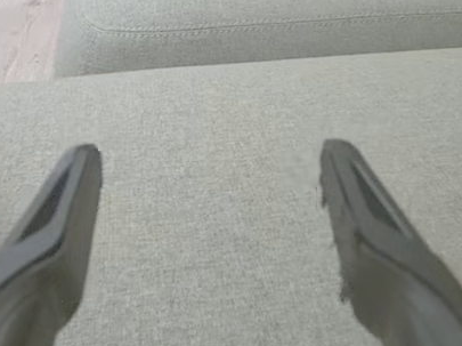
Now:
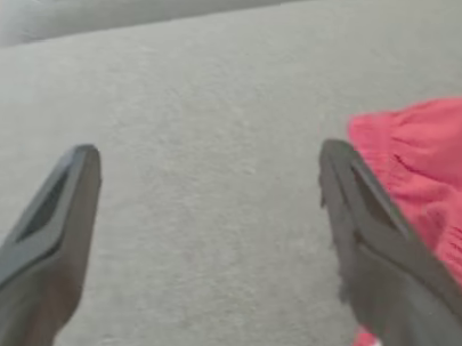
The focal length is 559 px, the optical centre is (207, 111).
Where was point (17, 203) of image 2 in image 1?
hidden
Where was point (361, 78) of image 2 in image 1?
[450, 146]
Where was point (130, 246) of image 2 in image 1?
[195, 318]
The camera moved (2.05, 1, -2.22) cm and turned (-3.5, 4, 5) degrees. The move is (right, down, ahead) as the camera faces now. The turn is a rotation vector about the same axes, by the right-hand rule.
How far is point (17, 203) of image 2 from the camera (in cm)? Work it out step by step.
Same point in image 1: hidden, so can't triangulate
Estimated depth: about 27.5 cm
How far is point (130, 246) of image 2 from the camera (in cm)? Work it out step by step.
Same point in image 1: (195, 318)
Lens distortion: small
Without the rotation = (195, 318) rotated by (3.5, -4, -5) degrees = (173, 282)
Parallax in x = 173 - 130 = 43 px
Pixels from centre = 173 - 207 = -34 px
Depth = (focal length * move right - pixels from centre * move ahead) / parallax = (559 * 2.05 - (-34) * (-2.22)) / 43 = (1145.95 - 75.48) / 43 = 1070.47 / 43 = 24.9 cm
